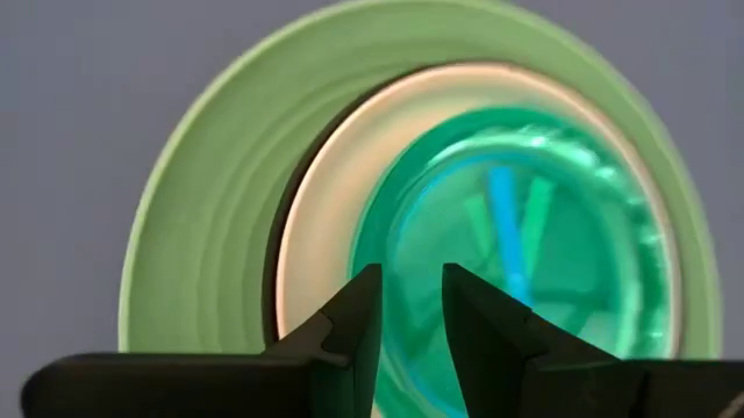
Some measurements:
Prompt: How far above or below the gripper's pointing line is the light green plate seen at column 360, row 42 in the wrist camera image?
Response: 6.9 centimetres up relative to the gripper axis.

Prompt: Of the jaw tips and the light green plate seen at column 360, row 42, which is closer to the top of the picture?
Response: The light green plate seen at column 360, row 42 is closer to the top edge than the jaw tips.

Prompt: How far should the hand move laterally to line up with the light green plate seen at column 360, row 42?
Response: That's 1.7 centimetres to the left.

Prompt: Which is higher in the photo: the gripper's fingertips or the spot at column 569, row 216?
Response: The spot at column 569, row 216 is higher in the photo.

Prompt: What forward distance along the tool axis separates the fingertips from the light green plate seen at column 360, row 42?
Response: 8.3 centimetres in the pointing direction.

